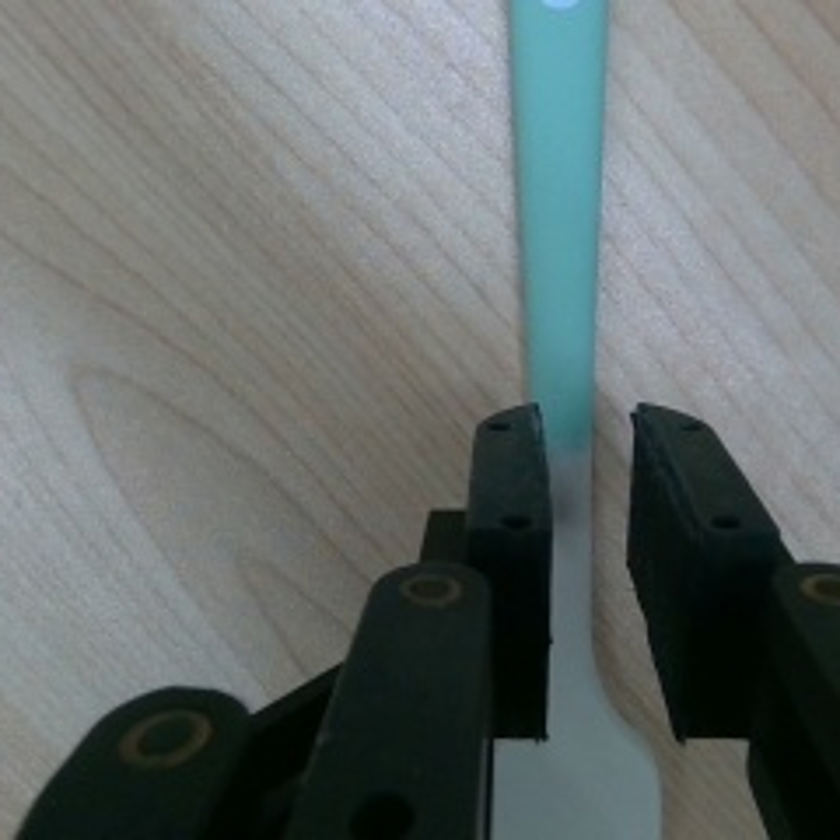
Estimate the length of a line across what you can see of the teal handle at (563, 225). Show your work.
Real size ≈ 1.2 cm
Edges: (519, 225), (596, 225)
Size in pixels = 596 − 519 = 77 px
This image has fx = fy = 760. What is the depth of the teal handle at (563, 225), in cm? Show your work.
Depth = focal length × real size ÷ size in pixels = 760 × 1.2 ÷ 77 = 11.8 cm
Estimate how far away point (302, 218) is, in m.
0.116
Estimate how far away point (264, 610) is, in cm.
12.5
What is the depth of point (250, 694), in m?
0.128
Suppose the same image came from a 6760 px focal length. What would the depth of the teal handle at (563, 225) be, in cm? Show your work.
Depth = focal length × real size ÷ size in pixels = 6760 × 1.2 ÷ 77 = 105.4 cm
